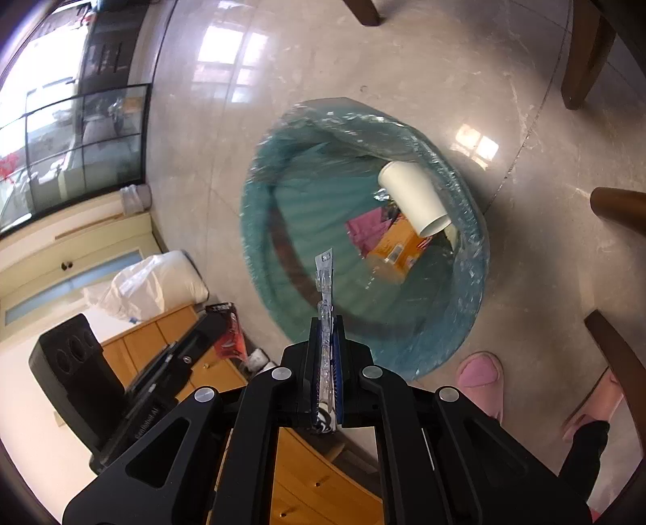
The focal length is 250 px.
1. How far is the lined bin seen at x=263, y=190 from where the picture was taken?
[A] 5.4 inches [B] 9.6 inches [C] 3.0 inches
B
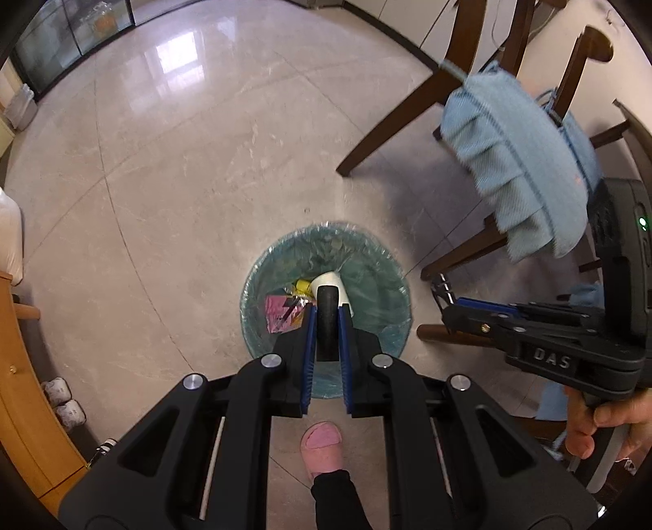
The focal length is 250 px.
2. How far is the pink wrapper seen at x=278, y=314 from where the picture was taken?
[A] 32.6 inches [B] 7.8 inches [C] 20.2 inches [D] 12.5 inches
C
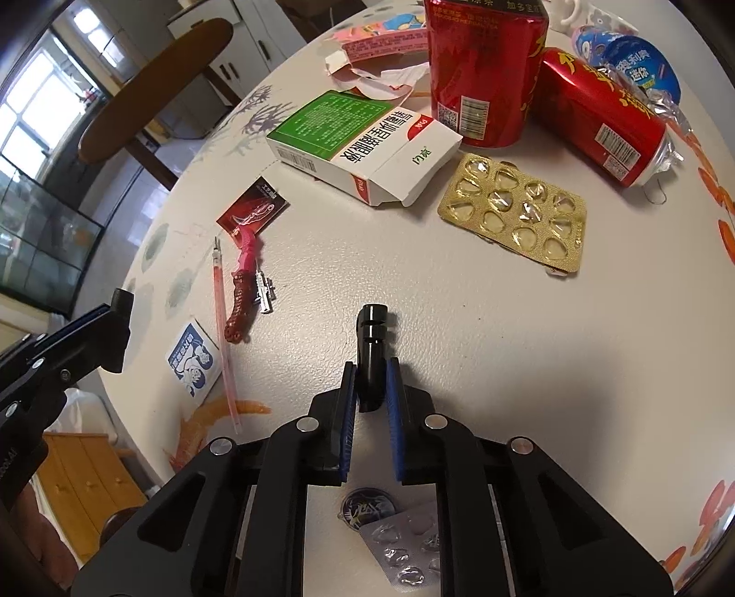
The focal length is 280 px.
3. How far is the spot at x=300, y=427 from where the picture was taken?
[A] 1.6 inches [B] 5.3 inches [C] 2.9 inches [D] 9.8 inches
C
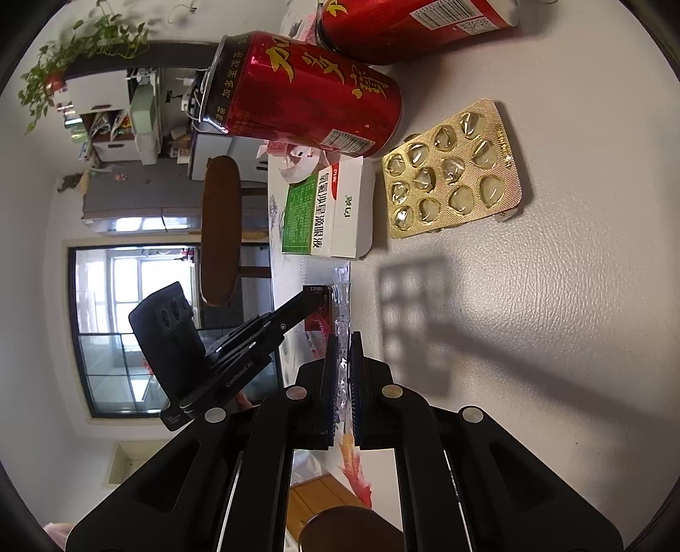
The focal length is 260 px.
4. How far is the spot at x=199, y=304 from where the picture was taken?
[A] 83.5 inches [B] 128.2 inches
B
